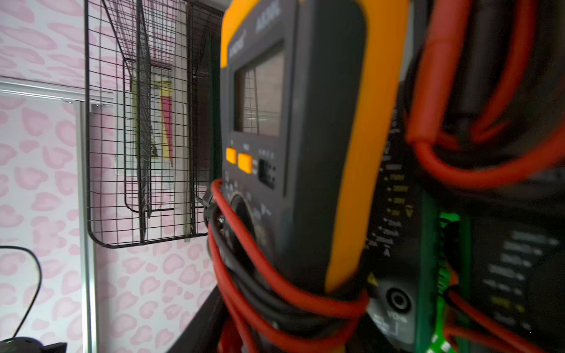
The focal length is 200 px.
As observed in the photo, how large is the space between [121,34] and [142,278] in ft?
2.26

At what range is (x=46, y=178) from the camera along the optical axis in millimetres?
562

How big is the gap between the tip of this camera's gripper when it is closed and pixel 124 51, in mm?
499

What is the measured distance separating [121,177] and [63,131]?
180 millimetres

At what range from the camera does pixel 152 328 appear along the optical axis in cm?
71.2

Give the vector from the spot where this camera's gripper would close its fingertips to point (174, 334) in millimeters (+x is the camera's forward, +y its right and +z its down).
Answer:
(654, -400, 508)

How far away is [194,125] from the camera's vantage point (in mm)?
271

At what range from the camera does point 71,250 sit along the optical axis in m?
0.59

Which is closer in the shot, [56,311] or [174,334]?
[56,311]

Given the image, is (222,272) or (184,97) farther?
(184,97)

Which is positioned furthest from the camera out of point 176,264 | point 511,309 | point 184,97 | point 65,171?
point 176,264

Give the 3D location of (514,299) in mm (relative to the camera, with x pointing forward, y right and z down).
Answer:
(61, 73, 35)

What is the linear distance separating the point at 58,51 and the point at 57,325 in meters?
0.71

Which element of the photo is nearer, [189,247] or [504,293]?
[504,293]

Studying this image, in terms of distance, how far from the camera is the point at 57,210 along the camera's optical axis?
0.58 metres

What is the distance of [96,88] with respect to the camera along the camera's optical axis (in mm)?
574

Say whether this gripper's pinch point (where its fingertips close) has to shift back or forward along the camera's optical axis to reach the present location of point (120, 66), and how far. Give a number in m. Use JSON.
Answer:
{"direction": "forward", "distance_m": 0.367}

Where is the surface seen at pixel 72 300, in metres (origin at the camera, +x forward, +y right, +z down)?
(0.598, -0.630, 0.348)

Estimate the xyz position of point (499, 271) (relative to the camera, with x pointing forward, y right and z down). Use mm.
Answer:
(64, 71, 29)

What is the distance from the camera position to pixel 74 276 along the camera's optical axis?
0.60 m

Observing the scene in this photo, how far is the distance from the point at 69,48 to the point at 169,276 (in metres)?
0.67

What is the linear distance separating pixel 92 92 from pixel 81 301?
595mm

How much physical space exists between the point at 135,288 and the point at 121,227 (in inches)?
8.06

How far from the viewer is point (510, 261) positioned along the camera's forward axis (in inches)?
2.44

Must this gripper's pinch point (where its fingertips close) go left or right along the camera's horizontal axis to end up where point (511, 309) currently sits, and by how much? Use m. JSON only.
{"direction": "right", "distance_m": 0.072}

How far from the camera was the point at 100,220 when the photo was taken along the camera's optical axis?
24.52 inches

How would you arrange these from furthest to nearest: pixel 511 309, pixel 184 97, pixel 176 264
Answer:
pixel 176 264 → pixel 184 97 → pixel 511 309
